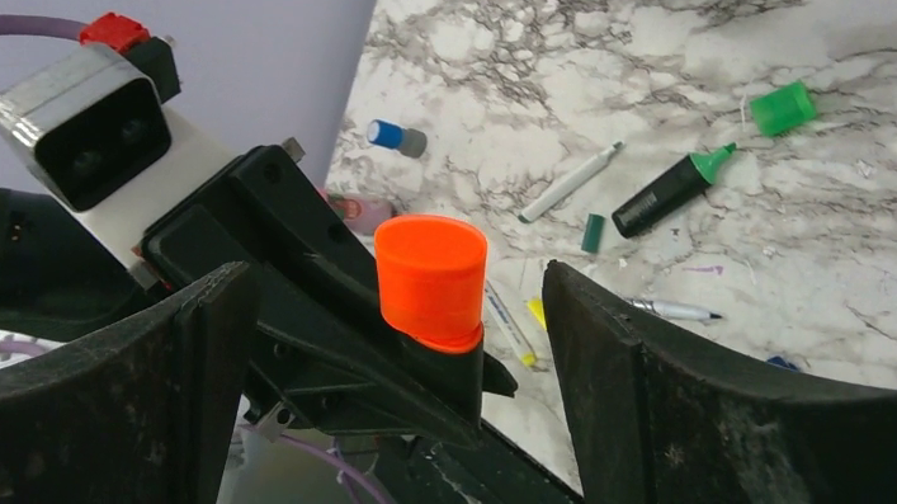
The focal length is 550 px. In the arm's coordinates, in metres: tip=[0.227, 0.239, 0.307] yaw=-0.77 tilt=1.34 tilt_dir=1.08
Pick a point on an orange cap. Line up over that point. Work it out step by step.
Orange cap: pixel (432, 249)
Going straight down, the gripper lands at: (787, 338)
Offset right in the image ~ 0.024 m, after correcting for the viewing angle (in raw pixels, the point is left of the landing spot)
Offset up in the image ~ 0.000 m
Image right, in the arm's axes = (cos(yaw), sin(yaw)) = (cos(-0.77), sin(-0.77)) = (0.718, -0.696)
Image up, in the arm's axes = (-sin(yaw), cos(yaw)) = (0.696, 0.718)
Move = offset right * image right + offset up * image up = 0.024 * (0.718, -0.696) + 0.000 * (0.696, 0.718) = (0.017, -0.017) m
Target = tip + move = (0.227, 0.239) + (0.017, -0.017) = (0.244, 0.222) m
Distance to move = sqrt(0.017**2 + (-0.017)**2) = 0.024 m
Lined up before moving (within 0.02 m)? 0.024 >= 0.02, so no
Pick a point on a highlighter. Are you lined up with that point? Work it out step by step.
Highlighter: pixel (685, 180)
Going straight down, the gripper lands at: (787, 338)
Offset right in the image ~ -0.034 m
Offset up in the image ~ 0.107 m
Image right, in the arm's axes = (cos(yaw), sin(yaw)) = (cos(-0.77), sin(-0.77)) = (0.718, -0.696)
Image up, in the arm's axes = (-sin(yaw), cos(yaw)) = (0.696, 0.718)
Move = offset right * image right + offset up * image up = -0.034 * (0.718, -0.696) + 0.107 * (0.696, 0.718) = (0.050, 0.100) m
Target = tip + move = (0.227, 0.239) + (0.050, 0.100) = (0.277, 0.339) m
Distance to move = sqrt(0.050**2 + 0.100**2) = 0.112 m
Lined up (within 0.02 m)? 0.112 >= 0.02, so no
